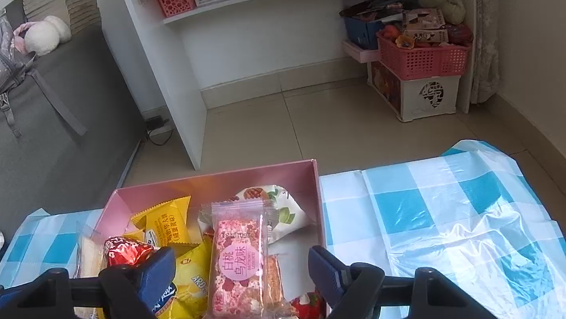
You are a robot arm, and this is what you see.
Is the red snack packet seen at (x=119, y=250) sitting left or right of the pink puffed-rice bar seen at (x=238, y=299) in the photo?
Left
Is the pink puffed-rice bar seen at (x=238, y=299) too wide for the jaws at an opening of 0.07 metres?
No
Given the red snack packet seen at (x=119, y=250), is the pink puffed-rice bar seen at (x=238, y=299) down or up from it in the picture?
Down
